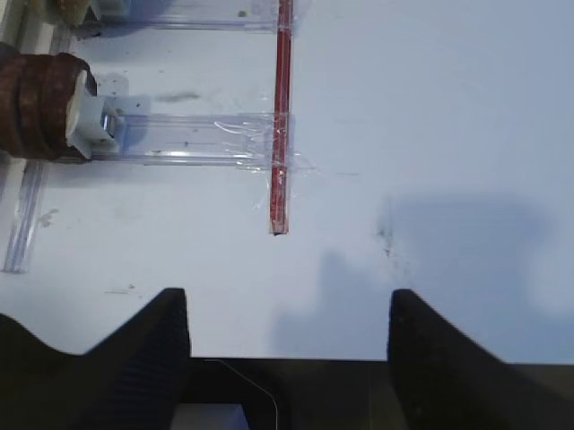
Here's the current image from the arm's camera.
### Point (378, 341) is how far from the camera?
26.7 cm

### What's the depth to point (533, 318)?
27.1 cm

### Is point (215, 316) less than 60 cm out from the lens?
yes

### From where this photo was taken, how far away is point (186, 19)?
33.3 cm

### i need the depth for point (225, 283)
27.8 cm

### How far is point (186, 19) to point (181, 67)?
4.1 cm

### If you stretched a string from point (527, 246) straight to point (215, 316), how long would it be?
20.3 cm

### need distance point (533, 318) to point (378, 341)
9.7 cm

